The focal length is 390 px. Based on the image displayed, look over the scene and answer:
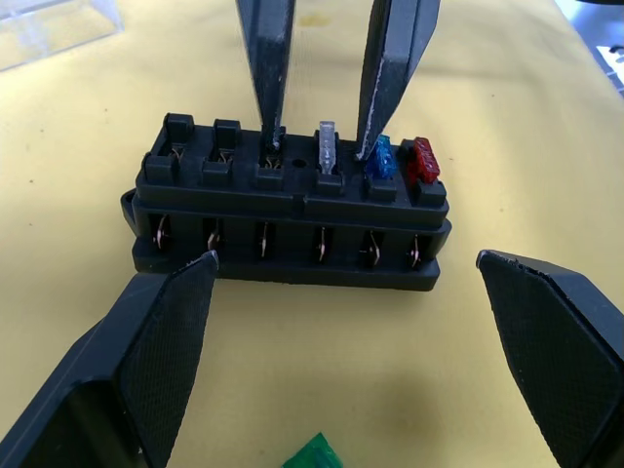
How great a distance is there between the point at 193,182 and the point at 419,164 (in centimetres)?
6.8

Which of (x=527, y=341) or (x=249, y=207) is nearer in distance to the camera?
(x=527, y=341)

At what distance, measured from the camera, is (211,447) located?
0.308 feet

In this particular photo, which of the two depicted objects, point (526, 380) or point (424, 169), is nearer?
point (526, 380)

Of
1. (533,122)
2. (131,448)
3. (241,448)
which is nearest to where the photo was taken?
(131,448)

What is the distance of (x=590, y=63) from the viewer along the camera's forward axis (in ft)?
0.715

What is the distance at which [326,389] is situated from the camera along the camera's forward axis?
10.4 centimetres

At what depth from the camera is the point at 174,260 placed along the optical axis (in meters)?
0.116

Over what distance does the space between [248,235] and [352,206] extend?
0.109 ft

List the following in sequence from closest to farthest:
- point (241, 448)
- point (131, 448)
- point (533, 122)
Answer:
point (131, 448)
point (241, 448)
point (533, 122)

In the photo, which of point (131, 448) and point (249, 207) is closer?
point (131, 448)

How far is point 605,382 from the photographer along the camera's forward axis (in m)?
0.057

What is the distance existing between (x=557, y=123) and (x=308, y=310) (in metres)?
0.155

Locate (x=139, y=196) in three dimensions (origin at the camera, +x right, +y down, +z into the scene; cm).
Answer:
(-5.0, -1.0, 11.1)

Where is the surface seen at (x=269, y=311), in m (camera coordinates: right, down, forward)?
(-0.013, 0.025, 0.118)

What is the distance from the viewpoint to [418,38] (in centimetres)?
10.7

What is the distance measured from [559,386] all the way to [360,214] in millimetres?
64

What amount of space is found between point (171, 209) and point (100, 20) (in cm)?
16.4

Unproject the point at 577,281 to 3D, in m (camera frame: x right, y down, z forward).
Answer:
(0.050, 0.010, 0.072)

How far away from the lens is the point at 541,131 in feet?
0.583

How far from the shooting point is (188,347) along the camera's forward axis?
81 millimetres

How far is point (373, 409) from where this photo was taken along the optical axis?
102 millimetres

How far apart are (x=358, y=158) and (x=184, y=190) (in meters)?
0.054
